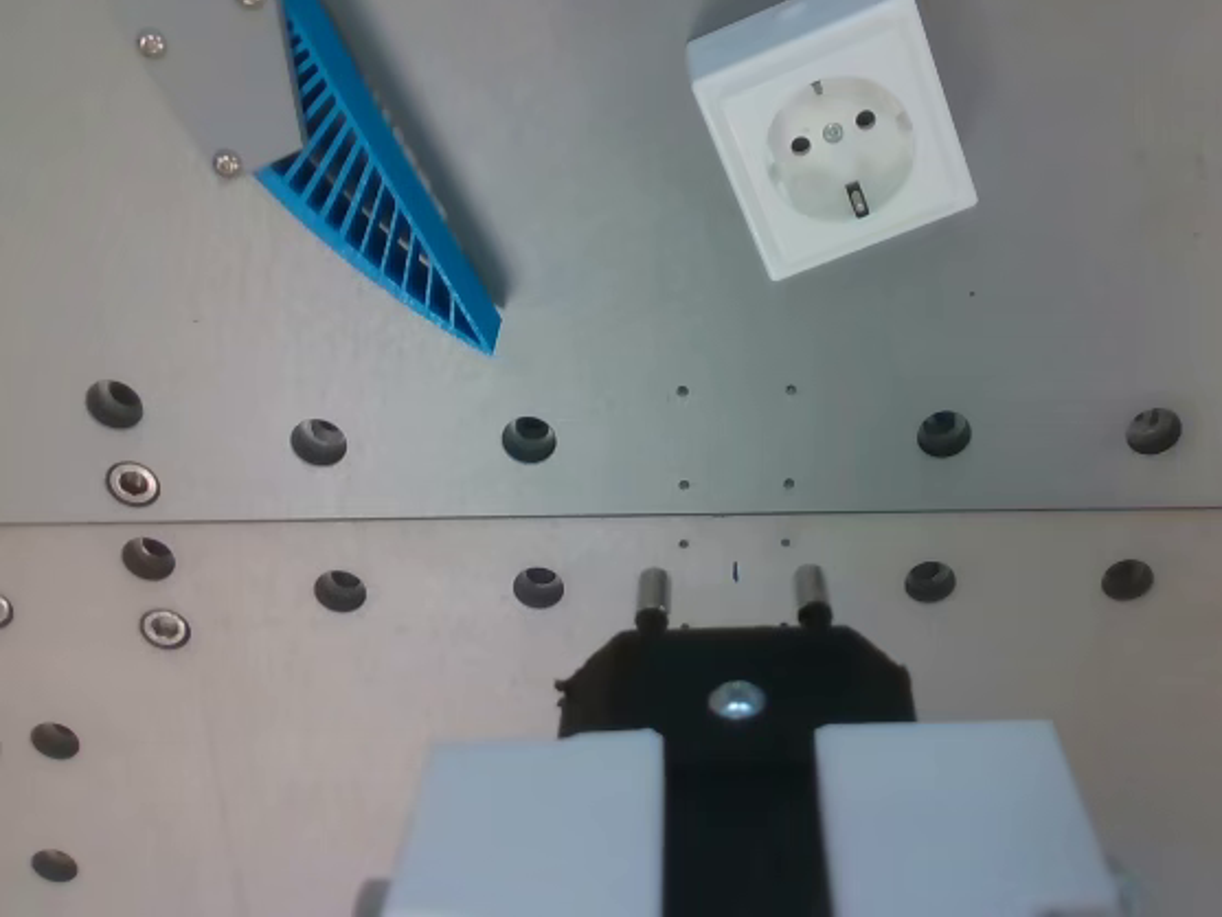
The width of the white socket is 0.06 metres.
